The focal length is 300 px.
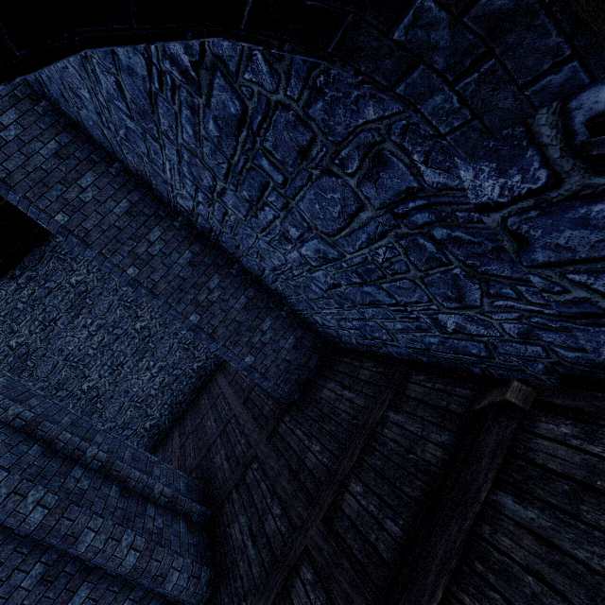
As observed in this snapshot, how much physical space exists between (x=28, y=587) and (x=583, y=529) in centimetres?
692

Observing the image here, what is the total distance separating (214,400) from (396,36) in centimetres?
1310

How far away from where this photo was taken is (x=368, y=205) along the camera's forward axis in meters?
2.52

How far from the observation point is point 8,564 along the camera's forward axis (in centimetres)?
438

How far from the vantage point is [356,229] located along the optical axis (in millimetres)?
2898

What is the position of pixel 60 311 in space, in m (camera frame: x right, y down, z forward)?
(-11.12, 0.41, 13.92)

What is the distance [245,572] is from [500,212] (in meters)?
6.01

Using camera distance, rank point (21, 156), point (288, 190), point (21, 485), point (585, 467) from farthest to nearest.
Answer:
point (21, 156) → point (21, 485) → point (288, 190) → point (585, 467)

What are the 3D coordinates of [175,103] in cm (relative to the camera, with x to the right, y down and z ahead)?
(-127, -199, 302)

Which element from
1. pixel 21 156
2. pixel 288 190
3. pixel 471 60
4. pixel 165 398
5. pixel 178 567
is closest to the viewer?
pixel 471 60

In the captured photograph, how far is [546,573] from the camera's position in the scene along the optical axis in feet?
6.38

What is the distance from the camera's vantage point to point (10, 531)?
4402 millimetres

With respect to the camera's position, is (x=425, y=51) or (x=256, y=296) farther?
(x=256, y=296)

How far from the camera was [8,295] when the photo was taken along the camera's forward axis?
13234mm

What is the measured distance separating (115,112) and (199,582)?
24.1 feet

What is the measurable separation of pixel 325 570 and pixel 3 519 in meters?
4.39

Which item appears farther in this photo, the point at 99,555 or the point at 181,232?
the point at 181,232

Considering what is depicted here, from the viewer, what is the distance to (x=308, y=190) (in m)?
2.86

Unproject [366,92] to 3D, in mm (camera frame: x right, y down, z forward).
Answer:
(363, -1195, 1719)

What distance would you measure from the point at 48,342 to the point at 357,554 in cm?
1588

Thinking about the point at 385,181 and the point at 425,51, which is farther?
the point at 385,181

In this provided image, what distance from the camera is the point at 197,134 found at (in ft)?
10.7

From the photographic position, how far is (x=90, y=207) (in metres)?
5.77
